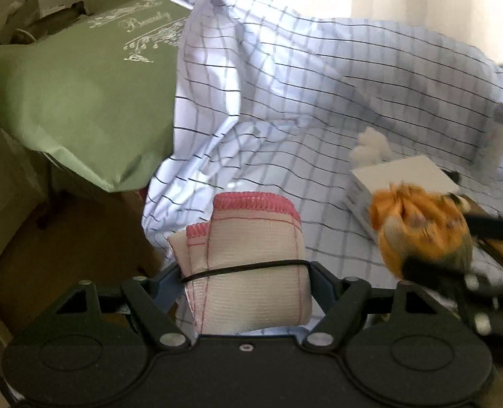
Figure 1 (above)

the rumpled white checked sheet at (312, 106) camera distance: 49 cm
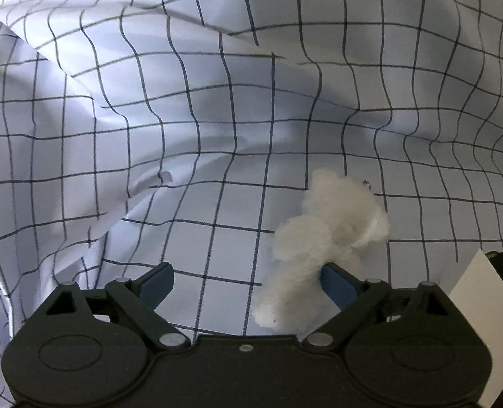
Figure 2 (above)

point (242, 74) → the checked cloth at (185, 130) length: 8 cm
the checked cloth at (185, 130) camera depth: 24 cm
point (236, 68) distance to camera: 19 cm
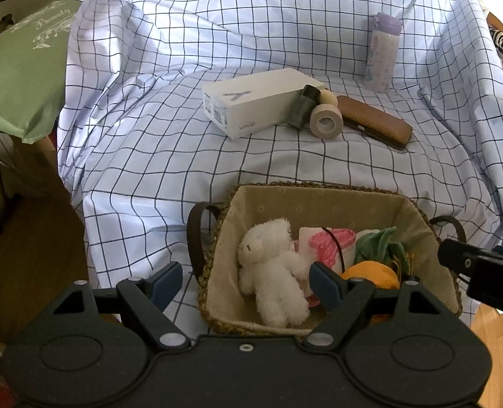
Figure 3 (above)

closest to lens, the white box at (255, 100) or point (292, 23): the white box at (255, 100)
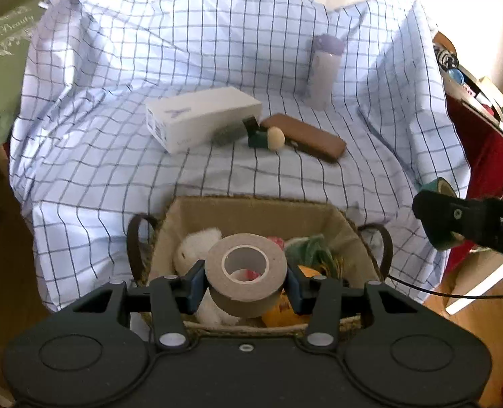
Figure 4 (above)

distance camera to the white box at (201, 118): 35 cm
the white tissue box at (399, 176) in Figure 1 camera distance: 26 cm
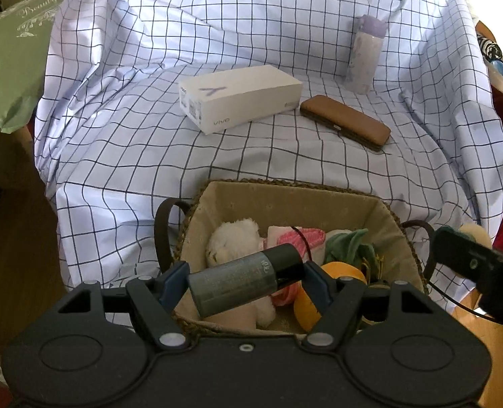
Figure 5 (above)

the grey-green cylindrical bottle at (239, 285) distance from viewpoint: 13 cm
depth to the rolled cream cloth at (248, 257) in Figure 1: 12 cm
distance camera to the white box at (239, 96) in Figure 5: 32 cm
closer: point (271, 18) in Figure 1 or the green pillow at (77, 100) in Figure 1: the green pillow at (77, 100) in Figure 1
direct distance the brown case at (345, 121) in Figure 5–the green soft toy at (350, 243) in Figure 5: 21 cm
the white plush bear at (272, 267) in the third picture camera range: 24 cm
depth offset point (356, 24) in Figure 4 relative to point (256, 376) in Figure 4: 43 cm
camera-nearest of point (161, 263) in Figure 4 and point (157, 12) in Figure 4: point (161, 263) in Figure 4
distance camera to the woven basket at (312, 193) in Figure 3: 29 cm
